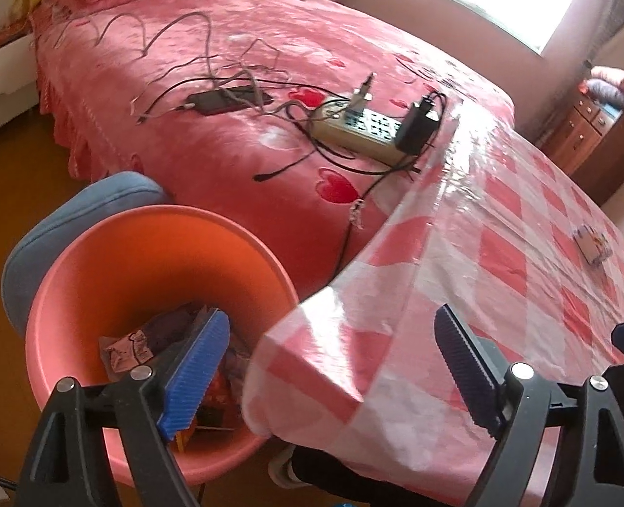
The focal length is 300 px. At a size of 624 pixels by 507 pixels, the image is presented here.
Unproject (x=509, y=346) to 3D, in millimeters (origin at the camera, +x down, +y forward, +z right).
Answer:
(65, 161, 130)

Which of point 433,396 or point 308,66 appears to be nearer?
point 433,396

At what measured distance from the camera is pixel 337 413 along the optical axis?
0.12m

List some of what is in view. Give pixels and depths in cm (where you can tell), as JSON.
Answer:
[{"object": "power strip", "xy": [360, 126], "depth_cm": 40.4}, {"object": "phone", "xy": [228, 100], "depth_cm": 40.4}, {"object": "blue cushion", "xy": [92, 195], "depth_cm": 25.1}, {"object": "orange trash basin", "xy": [92, 283], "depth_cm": 21.2}, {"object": "wooden cabinet", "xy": [604, 131]}]

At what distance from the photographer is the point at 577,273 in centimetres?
23.9

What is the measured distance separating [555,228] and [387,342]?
0.30 m

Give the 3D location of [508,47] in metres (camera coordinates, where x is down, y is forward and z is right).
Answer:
(-1.671, 1.616, 1.600)

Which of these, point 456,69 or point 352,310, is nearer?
point 352,310

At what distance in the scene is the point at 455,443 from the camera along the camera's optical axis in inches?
4.65

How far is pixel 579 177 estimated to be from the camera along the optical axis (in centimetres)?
112.9

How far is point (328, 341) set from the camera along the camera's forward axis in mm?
147

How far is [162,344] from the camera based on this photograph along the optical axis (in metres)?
0.27

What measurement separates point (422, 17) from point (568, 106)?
1460 millimetres

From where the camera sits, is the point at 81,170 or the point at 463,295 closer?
the point at 463,295

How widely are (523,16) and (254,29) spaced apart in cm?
242.1

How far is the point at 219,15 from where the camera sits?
2.357ft

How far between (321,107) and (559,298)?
0.39 metres

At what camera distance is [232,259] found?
10.25 inches
